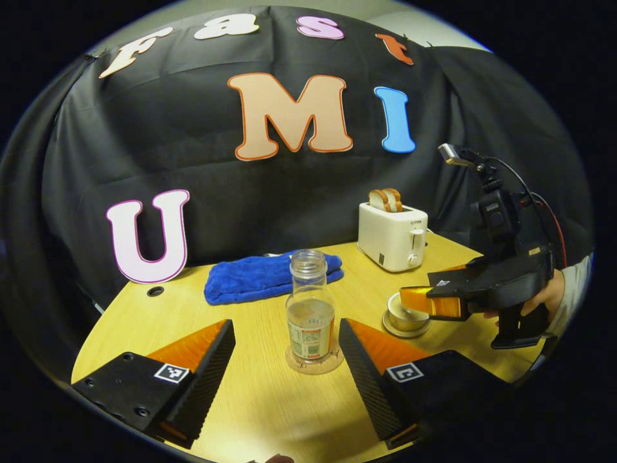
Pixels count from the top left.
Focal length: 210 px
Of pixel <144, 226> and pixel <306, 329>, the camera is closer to pixel <306, 329>.
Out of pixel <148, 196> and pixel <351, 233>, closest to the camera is pixel <148, 196>.
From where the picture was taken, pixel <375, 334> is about 113 millimeters away.
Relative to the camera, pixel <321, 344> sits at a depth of 223 millimeters.
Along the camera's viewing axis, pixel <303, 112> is 490 millimeters out.
